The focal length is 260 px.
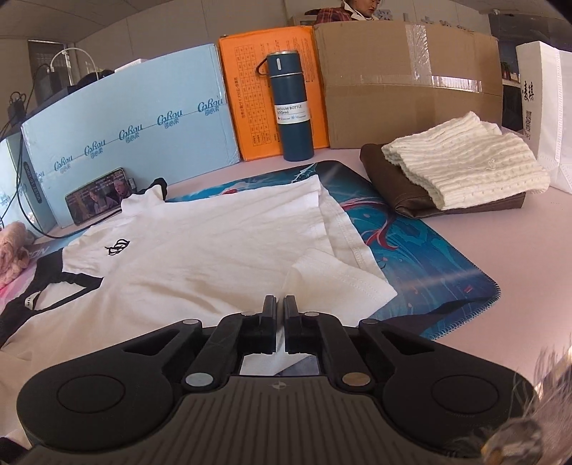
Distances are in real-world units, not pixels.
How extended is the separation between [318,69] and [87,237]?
0.536 metres

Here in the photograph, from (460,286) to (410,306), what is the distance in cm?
5.3

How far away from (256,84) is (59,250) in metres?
0.487

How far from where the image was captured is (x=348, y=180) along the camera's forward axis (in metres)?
0.396

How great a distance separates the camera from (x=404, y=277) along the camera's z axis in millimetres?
207

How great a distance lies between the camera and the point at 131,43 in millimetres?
2680

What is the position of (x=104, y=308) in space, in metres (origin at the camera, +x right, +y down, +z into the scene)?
(-0.176, 0.072, 0.226)

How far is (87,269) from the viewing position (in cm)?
29.4

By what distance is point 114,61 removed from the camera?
9.030 feet

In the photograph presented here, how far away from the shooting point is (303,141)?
495 millimetres

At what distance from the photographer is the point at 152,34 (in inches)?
106.04

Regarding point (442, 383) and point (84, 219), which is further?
point (84, 219)

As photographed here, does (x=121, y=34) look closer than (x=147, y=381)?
No

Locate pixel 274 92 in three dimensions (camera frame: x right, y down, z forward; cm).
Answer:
(-0.5, -27.2, 44.8)

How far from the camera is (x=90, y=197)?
465 mm

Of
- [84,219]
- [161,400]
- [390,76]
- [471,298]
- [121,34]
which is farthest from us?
[121,34]

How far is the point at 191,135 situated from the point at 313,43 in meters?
0.319

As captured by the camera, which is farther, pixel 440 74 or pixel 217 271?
pixel 440 74

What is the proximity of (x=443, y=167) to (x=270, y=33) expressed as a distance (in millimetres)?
419

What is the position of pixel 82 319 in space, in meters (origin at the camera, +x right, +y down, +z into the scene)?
(-0.201, 0.084, 0.213)

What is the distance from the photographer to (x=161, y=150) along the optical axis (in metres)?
0.492

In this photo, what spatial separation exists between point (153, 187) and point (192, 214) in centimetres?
12.3

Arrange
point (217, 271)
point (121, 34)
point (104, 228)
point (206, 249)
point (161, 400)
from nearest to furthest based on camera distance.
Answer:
1. point (161, 400)
2. point (217, 271)
3. point (206, 249)
4. point (104, 228)
5. point (121, 34)
